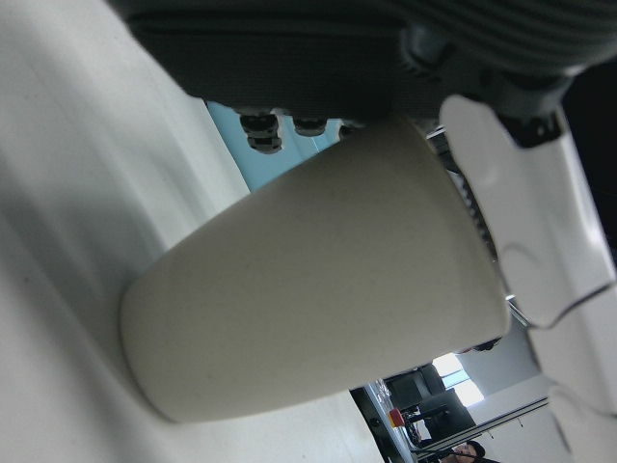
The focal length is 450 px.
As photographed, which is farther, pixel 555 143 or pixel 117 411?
pixel 117 411

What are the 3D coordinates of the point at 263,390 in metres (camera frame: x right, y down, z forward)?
(-0.013, 0.043, 0.120)

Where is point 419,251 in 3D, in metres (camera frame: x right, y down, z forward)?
(0.025, 0.005, 0.100)

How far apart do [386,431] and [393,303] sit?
0.699m

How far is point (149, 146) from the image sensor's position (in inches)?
9.37

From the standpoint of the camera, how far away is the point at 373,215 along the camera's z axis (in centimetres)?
10.1

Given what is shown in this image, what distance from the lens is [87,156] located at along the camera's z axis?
16.6 centimetres

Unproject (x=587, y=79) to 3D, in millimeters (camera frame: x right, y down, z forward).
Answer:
(61, -33, 98)

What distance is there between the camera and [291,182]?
116 millimetres

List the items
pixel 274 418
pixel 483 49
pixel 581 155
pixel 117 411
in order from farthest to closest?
pixel 274 418 → pixel 117 411 → pixel 581 155 → pixel 483 49

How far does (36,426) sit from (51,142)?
0.093m

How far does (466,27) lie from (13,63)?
5.82 inches

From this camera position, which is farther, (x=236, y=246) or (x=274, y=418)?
(x=274, y=418)

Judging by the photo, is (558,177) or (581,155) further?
(581,155)

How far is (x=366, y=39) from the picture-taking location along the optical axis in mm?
79

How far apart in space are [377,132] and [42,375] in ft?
0.315

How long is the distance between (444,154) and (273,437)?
0.593 ft

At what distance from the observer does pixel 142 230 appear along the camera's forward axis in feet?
0.604

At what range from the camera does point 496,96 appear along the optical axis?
0.071m

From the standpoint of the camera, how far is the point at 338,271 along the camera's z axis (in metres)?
0.103

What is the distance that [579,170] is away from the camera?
0.241 feet

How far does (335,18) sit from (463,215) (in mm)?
50

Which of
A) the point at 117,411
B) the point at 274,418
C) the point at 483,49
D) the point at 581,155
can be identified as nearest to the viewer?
the point at 483,49
